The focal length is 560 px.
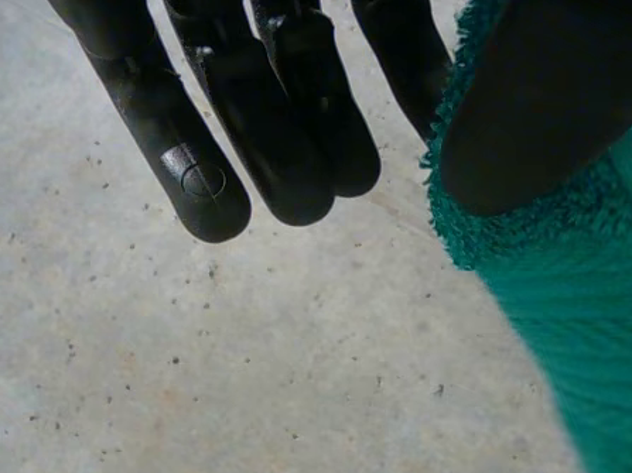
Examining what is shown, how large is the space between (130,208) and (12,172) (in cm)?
22.4

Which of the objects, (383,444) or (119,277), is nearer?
(383,444)

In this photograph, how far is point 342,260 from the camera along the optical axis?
591 millimetres

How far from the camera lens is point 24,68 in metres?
0.888

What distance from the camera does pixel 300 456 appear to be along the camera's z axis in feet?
1.763

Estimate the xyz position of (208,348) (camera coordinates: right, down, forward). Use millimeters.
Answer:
(-115, 121, 611)

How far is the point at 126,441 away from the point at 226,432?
11.8cm

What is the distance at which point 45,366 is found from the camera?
2.221 feet

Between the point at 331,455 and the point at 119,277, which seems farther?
the point at 119,277

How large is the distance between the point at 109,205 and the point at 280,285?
27.2cm

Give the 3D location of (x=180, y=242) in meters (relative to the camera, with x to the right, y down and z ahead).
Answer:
(-0.159, 0.007, 0.672)

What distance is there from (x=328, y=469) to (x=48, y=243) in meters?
0.467

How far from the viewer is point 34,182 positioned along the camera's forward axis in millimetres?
790

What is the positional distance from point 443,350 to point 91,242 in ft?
1.503

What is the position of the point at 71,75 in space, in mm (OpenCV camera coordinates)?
(-359, -238, 845)

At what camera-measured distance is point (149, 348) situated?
637 millimetres

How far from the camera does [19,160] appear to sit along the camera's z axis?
817 mm

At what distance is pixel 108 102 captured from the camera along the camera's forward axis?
79.9 centimetres

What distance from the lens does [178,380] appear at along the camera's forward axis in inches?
24.03

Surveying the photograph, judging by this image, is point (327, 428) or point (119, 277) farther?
point (119, 277)

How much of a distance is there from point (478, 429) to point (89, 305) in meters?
0.468
